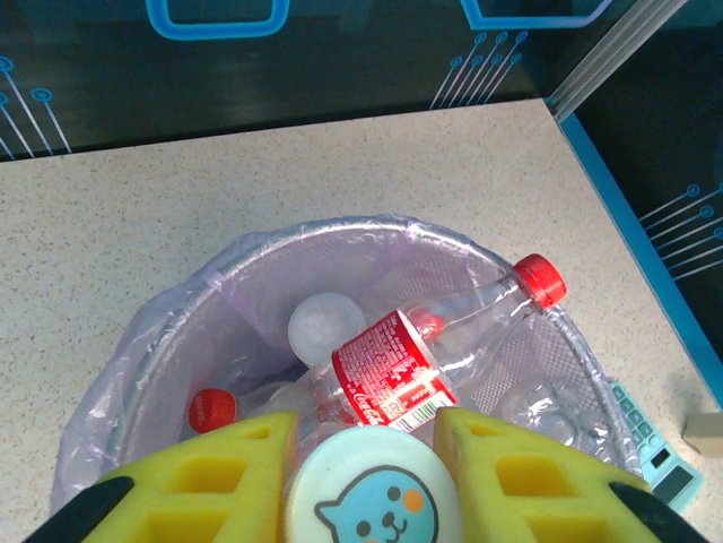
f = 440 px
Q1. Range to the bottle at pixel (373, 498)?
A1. About 0.067 m

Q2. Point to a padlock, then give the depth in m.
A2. I don't see the padlock anywhere in the frame.

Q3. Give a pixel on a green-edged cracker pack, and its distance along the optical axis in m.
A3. No green-edged cracker pack in view, so I can't say.

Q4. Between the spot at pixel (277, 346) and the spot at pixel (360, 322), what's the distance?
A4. About 0.062 m

